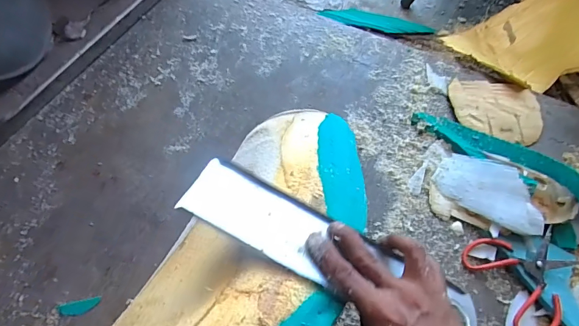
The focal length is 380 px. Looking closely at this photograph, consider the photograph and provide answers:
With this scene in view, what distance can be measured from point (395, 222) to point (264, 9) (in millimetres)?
605

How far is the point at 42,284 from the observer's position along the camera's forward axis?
0.63 m

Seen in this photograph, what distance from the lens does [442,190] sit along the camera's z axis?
26.03 inches

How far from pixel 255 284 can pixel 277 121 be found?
0.29 metres

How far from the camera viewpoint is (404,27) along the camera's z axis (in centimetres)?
105.8

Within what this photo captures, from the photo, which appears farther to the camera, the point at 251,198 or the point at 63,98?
the point at 63,98

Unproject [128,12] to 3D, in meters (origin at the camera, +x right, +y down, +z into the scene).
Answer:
(-0.376, -0.351, 0.920)

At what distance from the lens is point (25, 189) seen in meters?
0.72

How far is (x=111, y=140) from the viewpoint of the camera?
761mm

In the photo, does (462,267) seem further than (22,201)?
No

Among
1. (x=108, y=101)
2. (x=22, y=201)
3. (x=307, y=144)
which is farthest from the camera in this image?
(x=108, y=101)

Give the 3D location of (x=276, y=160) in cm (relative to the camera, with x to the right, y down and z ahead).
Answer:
(-1.6, -0.2, 47.6)

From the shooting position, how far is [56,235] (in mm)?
668

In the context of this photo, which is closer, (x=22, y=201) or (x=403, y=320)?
(x=403, y=320)

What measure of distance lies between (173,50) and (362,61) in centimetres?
42.6

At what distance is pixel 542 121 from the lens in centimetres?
71.4

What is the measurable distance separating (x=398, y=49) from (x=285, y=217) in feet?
2.01

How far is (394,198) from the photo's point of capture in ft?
2.20

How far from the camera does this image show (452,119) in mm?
736

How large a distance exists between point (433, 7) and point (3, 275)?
46.83 inches

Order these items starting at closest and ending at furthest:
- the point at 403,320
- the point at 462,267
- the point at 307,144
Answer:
the point at 403,320 < the point at 307,144 < the point at 462,267

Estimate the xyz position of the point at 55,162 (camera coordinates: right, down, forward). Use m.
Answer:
(-0.442, 0.000, 0.743)

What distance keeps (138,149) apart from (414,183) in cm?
52.3
